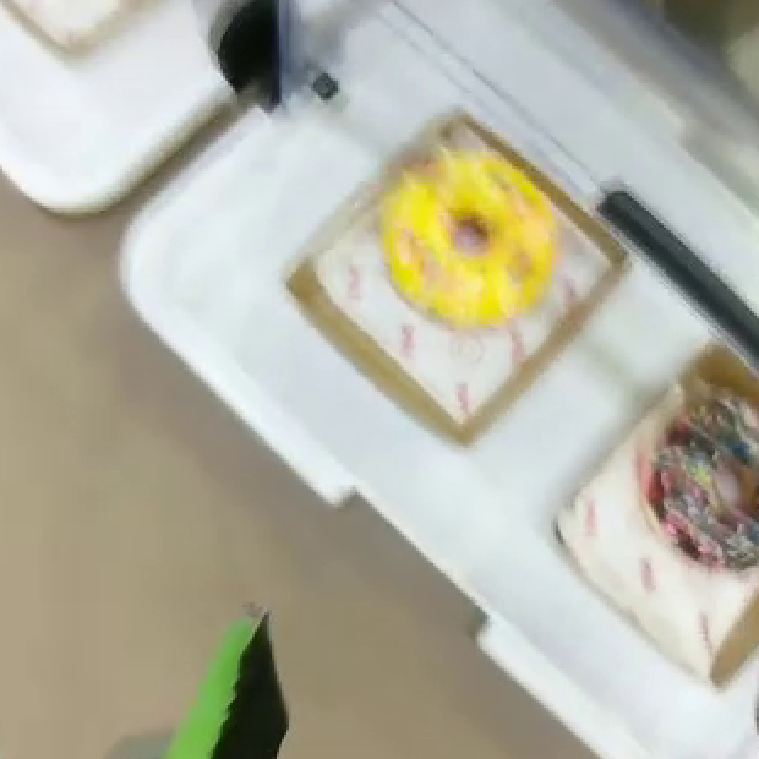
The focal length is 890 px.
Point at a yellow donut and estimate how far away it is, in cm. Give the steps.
Pixel: (468, 231)
Endpoints: (383, 239), (557, 239)
Size in the image = 557 - 383 = 174 px
Actual size ≈ 9.3 cm
Distance = focal length · actual size / size in the image = 890 · 9.3 / 174 = 47.6 cm
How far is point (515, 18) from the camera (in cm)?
32.2
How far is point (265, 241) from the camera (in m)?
0.47
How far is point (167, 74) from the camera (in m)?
0.48
